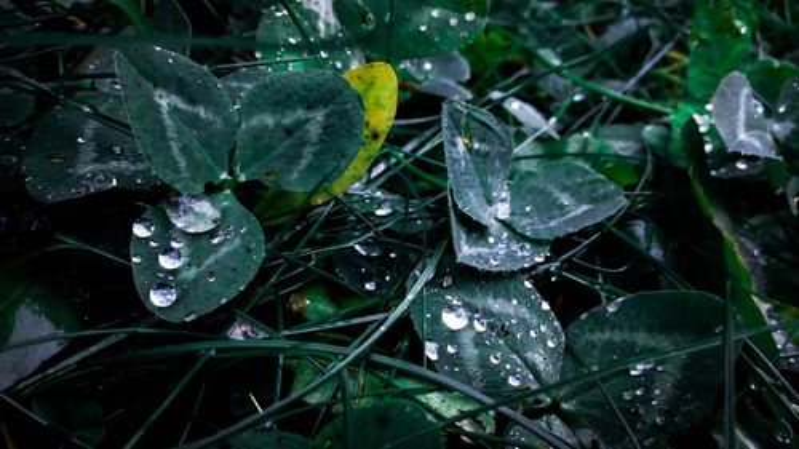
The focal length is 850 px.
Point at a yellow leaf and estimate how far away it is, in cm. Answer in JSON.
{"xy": [376, 122], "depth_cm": 10.6}
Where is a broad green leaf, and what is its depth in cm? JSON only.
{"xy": [489, 331], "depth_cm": 10.1}
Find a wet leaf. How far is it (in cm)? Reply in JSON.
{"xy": [644, 381], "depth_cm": 9.9}
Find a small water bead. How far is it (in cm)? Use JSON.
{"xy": [192, 213], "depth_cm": 9.7}
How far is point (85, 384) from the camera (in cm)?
9.4
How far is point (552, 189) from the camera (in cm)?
11.4
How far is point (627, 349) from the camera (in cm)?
10.1
